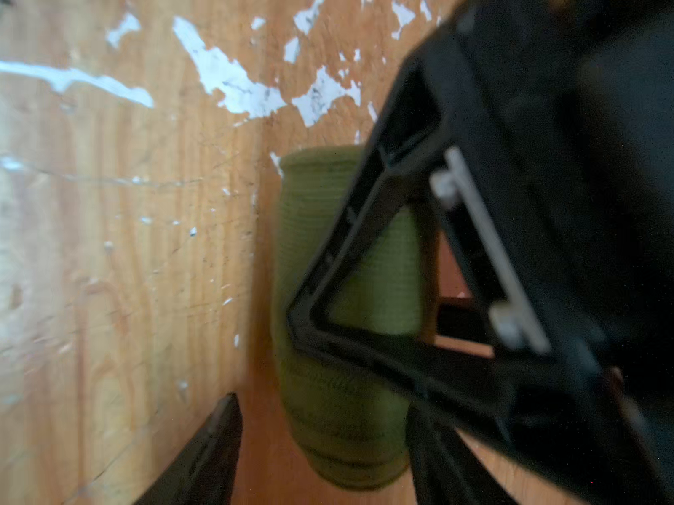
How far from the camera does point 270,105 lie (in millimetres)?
101

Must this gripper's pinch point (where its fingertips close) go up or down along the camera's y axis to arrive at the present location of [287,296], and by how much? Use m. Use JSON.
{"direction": "up", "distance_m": 0.034}

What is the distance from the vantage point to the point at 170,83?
3.32 inches

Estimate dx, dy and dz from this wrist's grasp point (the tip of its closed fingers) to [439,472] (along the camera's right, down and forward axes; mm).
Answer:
(31, 3, -23)

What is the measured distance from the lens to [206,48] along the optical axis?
0.088 m

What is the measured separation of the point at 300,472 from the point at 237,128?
14.4cm

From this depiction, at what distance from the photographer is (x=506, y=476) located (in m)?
0.257

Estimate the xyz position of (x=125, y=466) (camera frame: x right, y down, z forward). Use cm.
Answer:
(-7.2, 6.8, 9.5)

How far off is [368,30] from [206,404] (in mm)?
155

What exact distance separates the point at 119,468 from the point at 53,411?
0.095 ft

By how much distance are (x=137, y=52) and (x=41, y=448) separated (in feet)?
0.375

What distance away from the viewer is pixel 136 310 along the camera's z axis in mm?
89

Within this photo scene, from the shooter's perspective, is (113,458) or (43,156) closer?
(43,156)

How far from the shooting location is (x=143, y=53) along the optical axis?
0.261 ft

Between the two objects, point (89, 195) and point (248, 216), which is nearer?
point (89, 195)

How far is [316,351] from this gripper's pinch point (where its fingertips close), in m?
0.023

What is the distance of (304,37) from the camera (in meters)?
0.104

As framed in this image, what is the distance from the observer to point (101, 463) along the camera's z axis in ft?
0.298

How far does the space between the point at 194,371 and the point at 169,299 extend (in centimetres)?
2.7

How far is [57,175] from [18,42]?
0.031 m

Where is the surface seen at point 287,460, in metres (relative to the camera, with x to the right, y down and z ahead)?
(-0.023, 0.089, 0.130)

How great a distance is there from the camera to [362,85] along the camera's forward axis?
0.120 metres

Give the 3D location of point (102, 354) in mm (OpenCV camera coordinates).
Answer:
(-74, 30, 86)

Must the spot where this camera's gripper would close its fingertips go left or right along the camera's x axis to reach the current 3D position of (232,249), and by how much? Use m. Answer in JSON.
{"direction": "left", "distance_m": 0.033}
